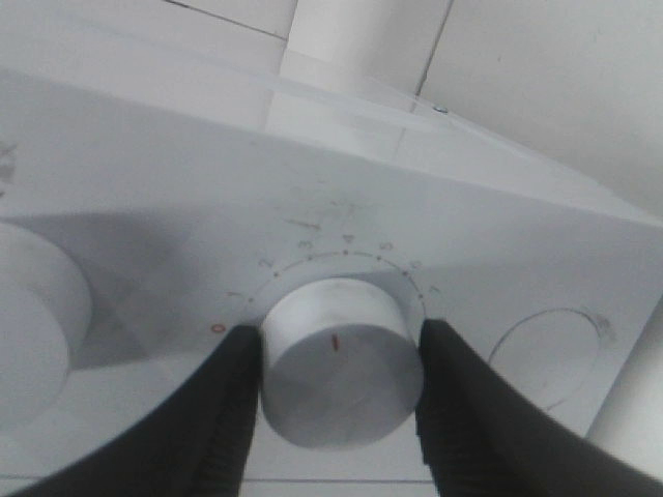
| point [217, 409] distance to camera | 81 mm |
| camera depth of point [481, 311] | 131 mm |
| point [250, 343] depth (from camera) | 105 mm |
